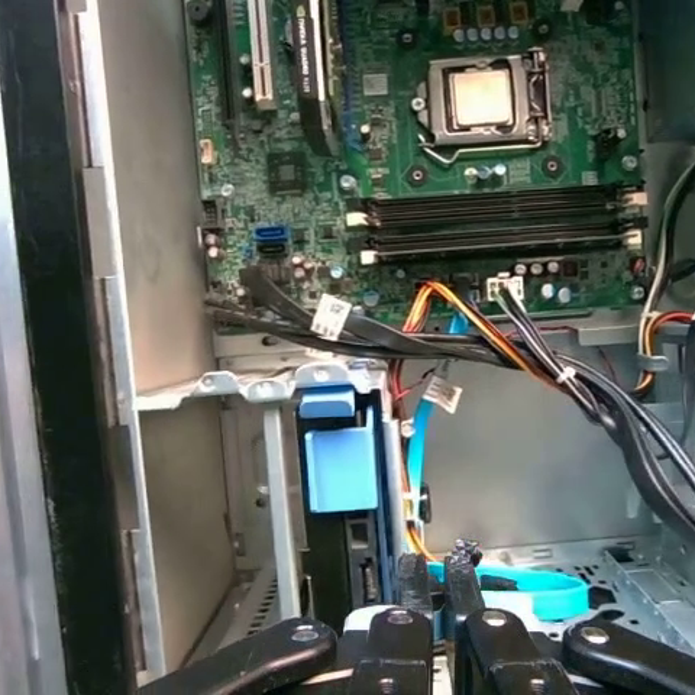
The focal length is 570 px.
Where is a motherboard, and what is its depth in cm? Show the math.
Location: (393, 145)
Opposite edges: (199, 162), (640, 162)
Apparent span = 640 - 199 = 441 px
True span ≈ 24.3 cm
Distance from the camera = focal length · true span / apparent span = 570 · 24.3 / 441 = 31.4 cm
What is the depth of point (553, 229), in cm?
31.1
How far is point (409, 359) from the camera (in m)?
0.282
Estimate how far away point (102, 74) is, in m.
0.166
